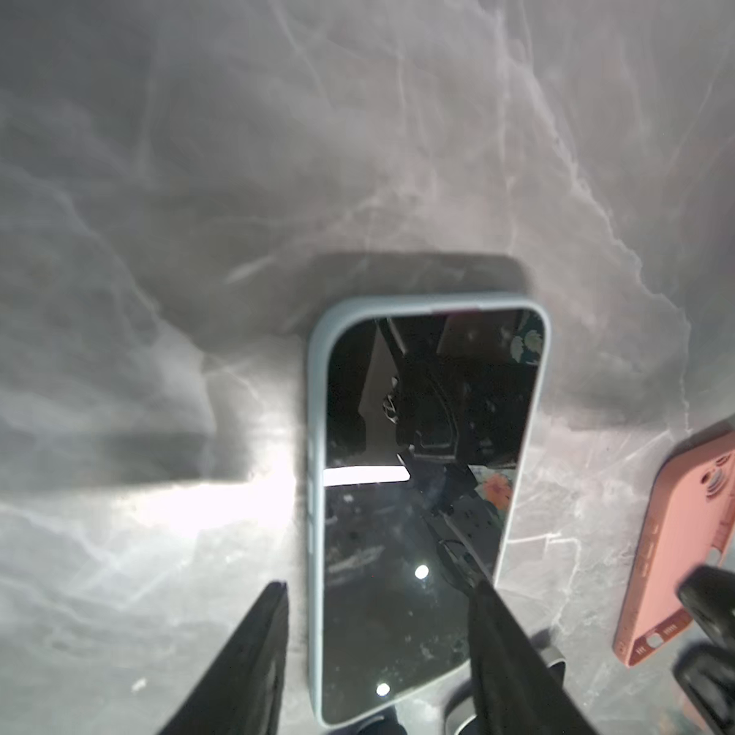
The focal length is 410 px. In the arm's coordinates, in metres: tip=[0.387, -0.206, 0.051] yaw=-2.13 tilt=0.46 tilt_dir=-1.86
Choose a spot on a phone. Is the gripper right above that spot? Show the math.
Phone: pixel (423, 369)
Going straight down, the gripper lands at: (334, 525)
Gap right in the image ≈ 0.026 m
Gap up in the image ≈ 0.043 m
Image right, in the arm's axes = (cos(yaw), sin(yaw)) = (cos(-2.13), sin(-2.13)) = (-0.531, -0.848)
Image up, in the arm's axes = (-sin(yaw), cos(yaw)) = (0.848, -0.531)
Move = gap right * image right + gap up * image up = 0.026 * (-0.531, -0.848) + 0.043 * (0.848, -0.531) = (0.023, -0.045) m
Goal = tip + move = (0.387, -0.206) + (0.023, -0.045) = (0.410, -0.251) m
Distance to move = sqrt(0.023^2 + (-0.045)^2) = 0.051 m
Lined up (within 0.02 m)? 0.051 >= 0.02, so no
